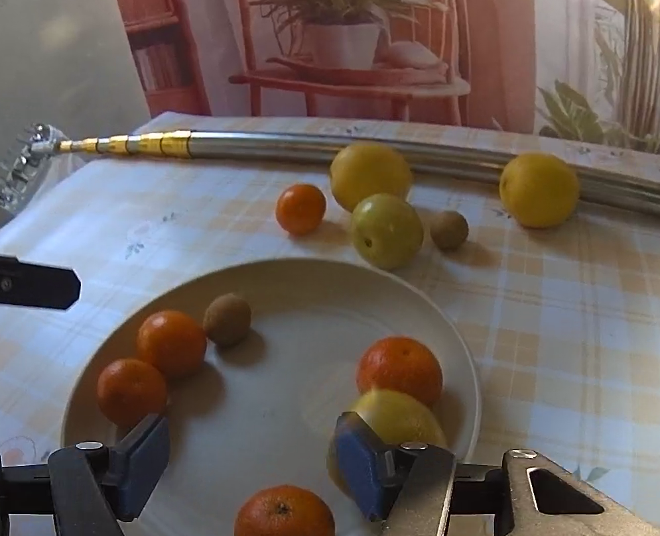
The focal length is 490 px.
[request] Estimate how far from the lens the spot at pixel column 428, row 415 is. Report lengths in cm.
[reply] 18.1
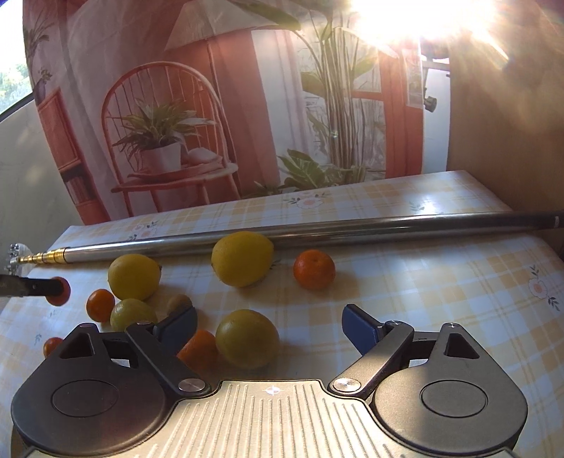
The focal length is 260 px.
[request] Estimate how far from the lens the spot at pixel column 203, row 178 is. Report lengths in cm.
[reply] 72.3
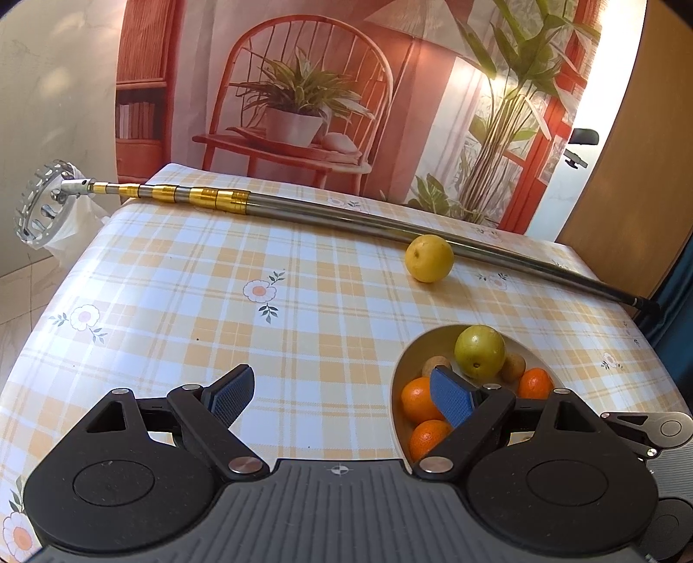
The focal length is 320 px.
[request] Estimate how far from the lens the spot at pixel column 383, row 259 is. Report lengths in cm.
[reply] 39.2
